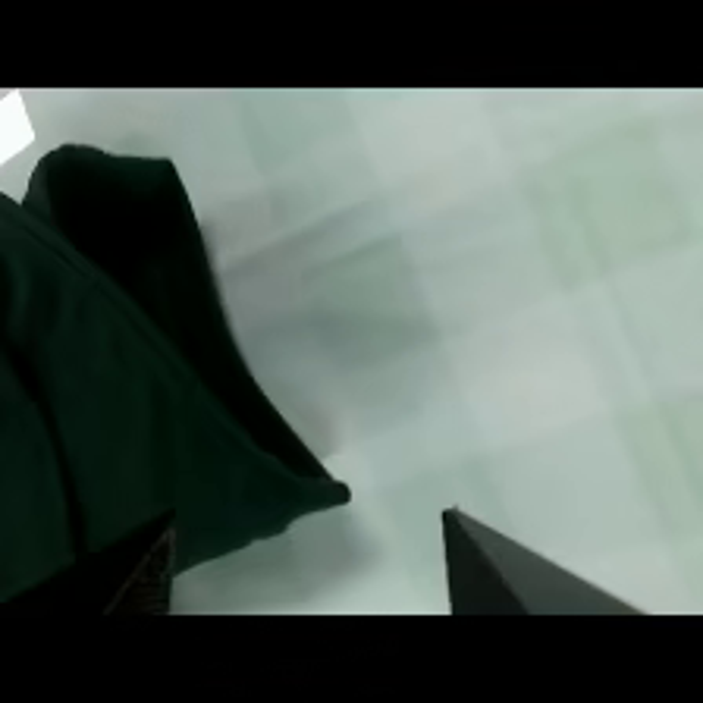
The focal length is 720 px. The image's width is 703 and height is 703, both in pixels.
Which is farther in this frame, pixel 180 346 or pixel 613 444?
pixel 180 346

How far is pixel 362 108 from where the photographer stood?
0.829 feet

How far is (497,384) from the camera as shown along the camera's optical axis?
23.2 cm

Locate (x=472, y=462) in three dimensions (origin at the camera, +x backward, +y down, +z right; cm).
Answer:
(-23.5, 2.3, 5.4)

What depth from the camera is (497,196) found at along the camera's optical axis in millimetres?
234

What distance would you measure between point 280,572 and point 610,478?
0.118 m

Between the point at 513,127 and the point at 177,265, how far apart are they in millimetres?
128

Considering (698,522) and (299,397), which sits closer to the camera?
(698,522)

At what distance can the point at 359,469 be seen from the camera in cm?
25.1

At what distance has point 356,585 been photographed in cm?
25.1

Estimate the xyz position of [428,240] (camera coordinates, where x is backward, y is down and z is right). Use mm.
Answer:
(-242, -51, 42)

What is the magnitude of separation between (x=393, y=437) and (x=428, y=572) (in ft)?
0.152

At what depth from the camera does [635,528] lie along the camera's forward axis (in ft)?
0.702

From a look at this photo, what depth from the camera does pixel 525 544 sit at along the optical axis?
22.7 cm

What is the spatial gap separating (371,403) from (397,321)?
2.9 cm

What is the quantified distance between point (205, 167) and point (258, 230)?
3.5cm

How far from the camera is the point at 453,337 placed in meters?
0.238

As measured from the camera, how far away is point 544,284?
22.7 centimetres

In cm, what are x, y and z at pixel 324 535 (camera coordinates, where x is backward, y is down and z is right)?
(-25.6, 5.1, 0.7)

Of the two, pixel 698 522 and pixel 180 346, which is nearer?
pixel 698 522

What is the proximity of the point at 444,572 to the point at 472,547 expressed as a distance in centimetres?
7.1
